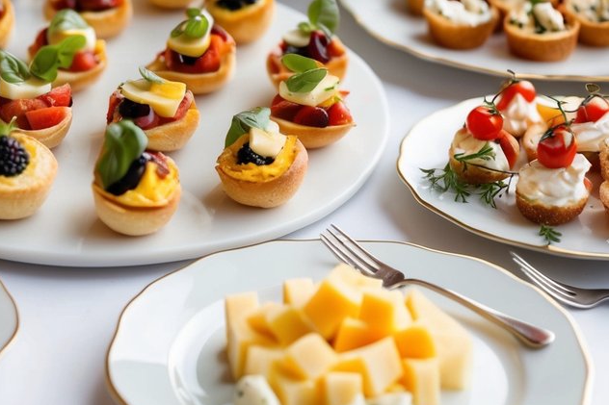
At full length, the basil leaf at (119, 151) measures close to four centimetres.
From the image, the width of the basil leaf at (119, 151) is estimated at two centimetres.
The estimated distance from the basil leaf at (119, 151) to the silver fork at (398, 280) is sixteen centimetres.
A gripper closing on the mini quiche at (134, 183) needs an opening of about five centimetres.
